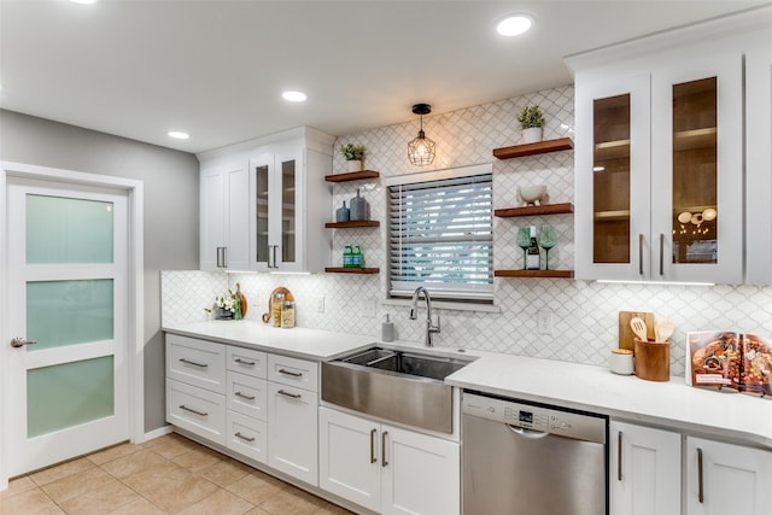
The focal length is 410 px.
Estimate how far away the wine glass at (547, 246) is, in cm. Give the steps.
Endpoints: (547, 224), (547, 270)
Real size ≈ 25.9 cm
Size in pixels = 270 − 224 = 46 px
Distance from the camera = focal length × real size ÷ size in pixels = 410 × 25.9 ÷ 46 = 230.8 cm
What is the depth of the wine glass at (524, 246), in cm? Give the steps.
Endpoints: (523, 226), (523, 269)
Real size ≈ 24.6 cm
Size in pixels = 269 − 226 = 43 px
Distance from the camera = focal length × real size ÷ size in pixels = 410 × 24.6 ÷ 43 = 234.6 cm
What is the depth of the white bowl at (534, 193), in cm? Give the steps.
Endpoints: (517, 195), (547, 193)
Real size ≈ 17.0 cm
Size in pixels = √((547 − 517)² + (195 − 193)²) = 30 px
Distance from the camera = focal length × real size ÷ size in pixels = 410 × 17.0 ÷ 30 = 232.3 cm
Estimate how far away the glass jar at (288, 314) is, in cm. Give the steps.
Endpoints: (288, 301), (288, 328)
Real size ≈ 23.5 cm
Size in pixels = 328 − 301 = 27 px
Distance from the camera = focal length × real size ÷ size in pixels = 410 × 23.5 ÷ 27 = 356.9 cm
